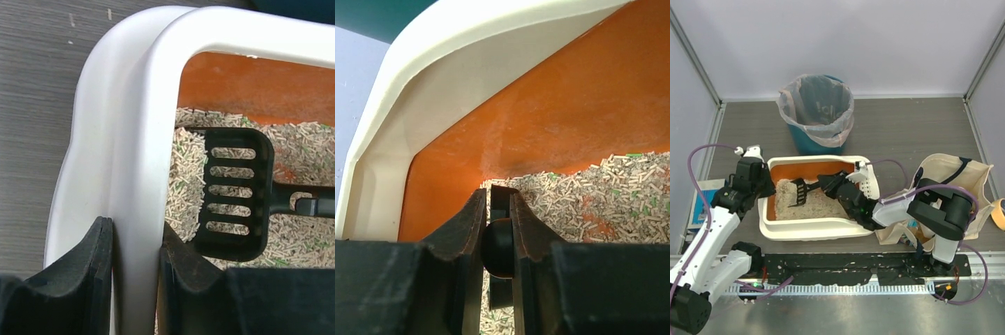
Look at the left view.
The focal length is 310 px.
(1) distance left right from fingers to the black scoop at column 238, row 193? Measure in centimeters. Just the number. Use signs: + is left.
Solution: -8.5
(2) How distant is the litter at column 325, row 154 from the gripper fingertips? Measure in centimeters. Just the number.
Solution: 22.8
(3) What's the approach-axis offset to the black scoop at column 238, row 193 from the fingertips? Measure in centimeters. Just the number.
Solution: 7.7
